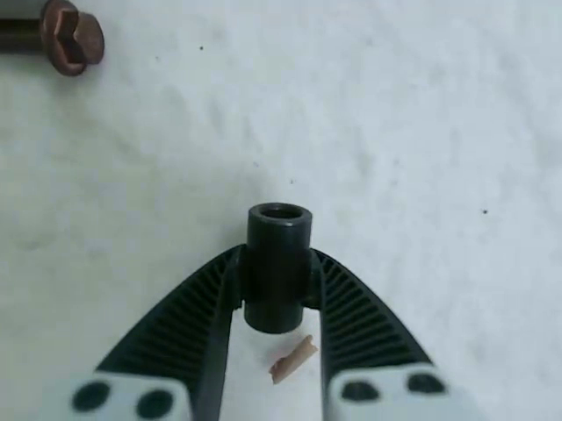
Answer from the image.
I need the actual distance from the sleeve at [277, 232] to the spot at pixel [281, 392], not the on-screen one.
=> 7.0 centimetres
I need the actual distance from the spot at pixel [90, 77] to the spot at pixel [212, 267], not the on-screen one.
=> 7.5 centimetres
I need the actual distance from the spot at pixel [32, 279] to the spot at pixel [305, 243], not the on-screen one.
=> 9.9 centimetres
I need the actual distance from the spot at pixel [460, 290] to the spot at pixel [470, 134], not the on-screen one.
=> 5.4 centimetres
